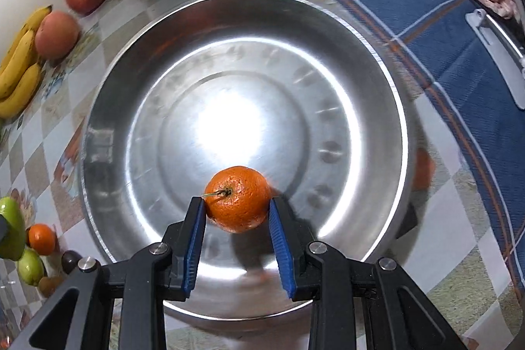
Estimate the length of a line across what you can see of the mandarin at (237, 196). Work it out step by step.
Actual size ≈ 3.7 cm
Edges: (225, 231), (248, 167)
Size in pixels = √((248 - 225)² + (231 - 167)²) = 68 px
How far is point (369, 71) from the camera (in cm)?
12.6
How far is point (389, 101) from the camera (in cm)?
11.6
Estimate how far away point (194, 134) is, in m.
0.176
